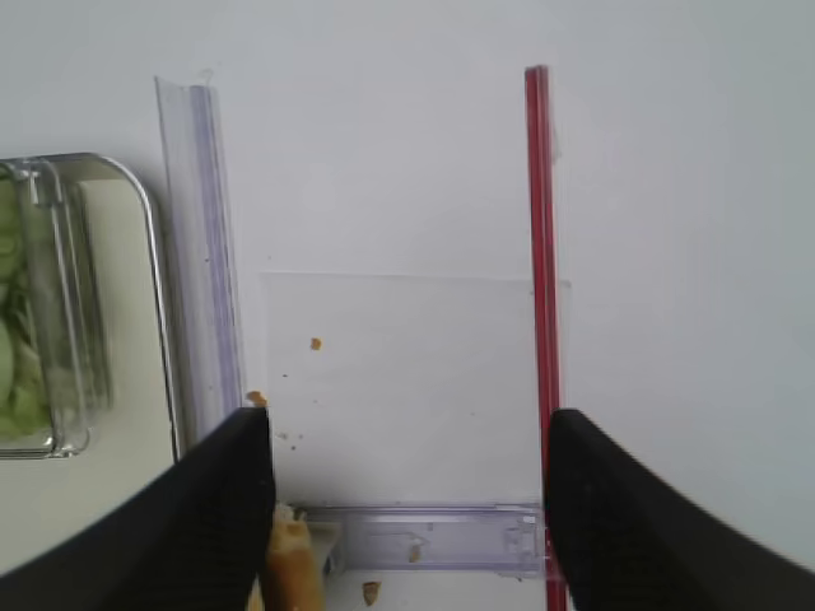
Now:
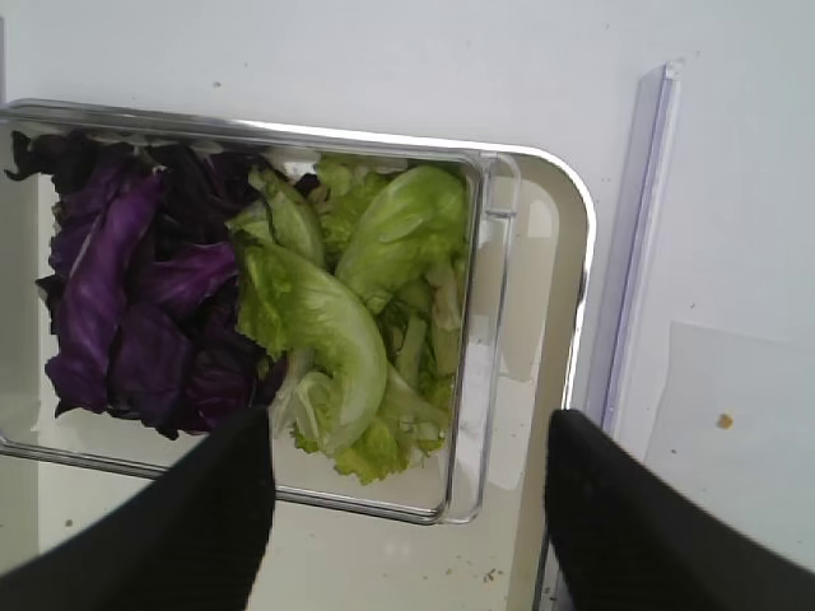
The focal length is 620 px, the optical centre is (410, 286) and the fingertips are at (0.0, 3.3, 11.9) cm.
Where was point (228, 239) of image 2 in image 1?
out of view
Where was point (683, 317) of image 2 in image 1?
[266, 268]
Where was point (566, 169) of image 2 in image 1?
[117, 164]
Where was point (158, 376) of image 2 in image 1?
out of view
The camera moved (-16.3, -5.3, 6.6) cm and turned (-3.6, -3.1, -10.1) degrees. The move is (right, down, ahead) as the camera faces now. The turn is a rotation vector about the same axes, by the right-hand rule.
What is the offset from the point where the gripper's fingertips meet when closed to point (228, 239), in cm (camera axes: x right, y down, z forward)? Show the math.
Match in image 1: out of view, so can't triangulate
Depth ≈ 25.5 cm
Right of the camera = (x − centre x) × depth / focal length = (228 − 410) × 25.5 / 620 = -7.5 cm
Down from the camera = (y − centre y) × depth / focal length = (239 − 286) × 25.5 / 620 = -1.9 cm
Offset = (right, down, depth) − fingertips = (-7.5, -1.9, 25.5) − (0.0, 3.3, 11.9) = (-7.5, -5.2, 13.6) cm
Would the fingertips close on that exact spot? no
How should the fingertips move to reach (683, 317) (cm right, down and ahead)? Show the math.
Match in image 1: (266, 268)
Lens distortion: small
With the camera's turn undone = (266, 268) rotated by (3.6, 3.1, 10.1) degrees = (309, 208)
Parallax in x = 309 − 683 = -374 px
Pixels from centre = 309 − 410 = -101 px
Depth = (focal length × move right − pixels from centre × move ahead) / parallax = (620 × (-16.3) − (-101) × 6.6) / (-374) = (-10106 − (-666.6)) / (-374) = -9439.4 / (-374) = 25.2 cm
Right of the camera = (x − centre x) × depth / focal length = (683 − 410) × 25.2 / 620 = 11.1 cm
Down from the camera = (y − centre y) × depth / focal length = (317 − 286) × 25.2 / 620 = 1.3 cm
Offset = (right, down, depth) − fingertips = (11.1, 1.3, 25.2) − (0.0, 3.3, 11.9) = (11.1, -2.0, 13.3) cm
Would the fingertips close on that exact spot? no
